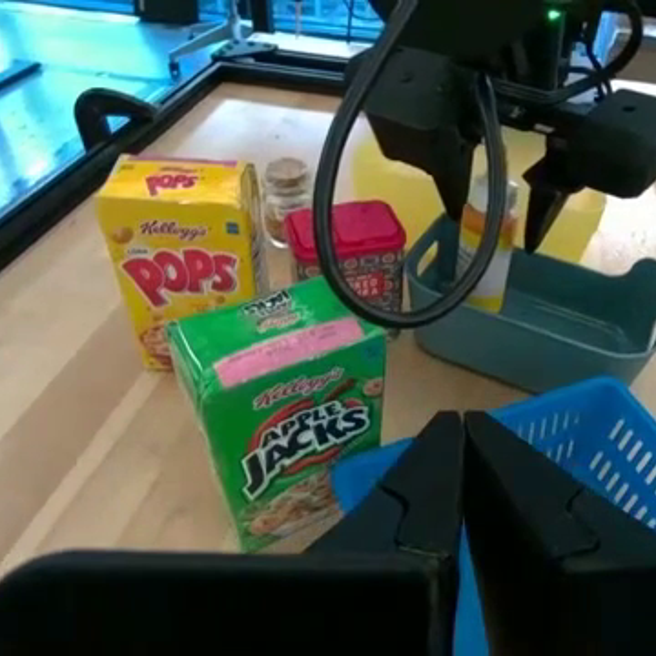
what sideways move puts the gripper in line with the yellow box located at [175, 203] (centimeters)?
Something like 11.9 cm to the left.
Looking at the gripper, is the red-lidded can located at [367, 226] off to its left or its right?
It's left for the red-lidded can located at [367, 226].
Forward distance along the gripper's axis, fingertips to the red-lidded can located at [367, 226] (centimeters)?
Still 24.6 cm.
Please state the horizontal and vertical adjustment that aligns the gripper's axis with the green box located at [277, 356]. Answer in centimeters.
The gripper should go 5.5 cm to the left and 2.3 cm down.
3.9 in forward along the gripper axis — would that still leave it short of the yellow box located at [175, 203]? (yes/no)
Yes
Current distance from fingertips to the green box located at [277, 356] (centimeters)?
11.3 cm away.
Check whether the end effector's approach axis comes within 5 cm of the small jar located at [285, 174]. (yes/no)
No
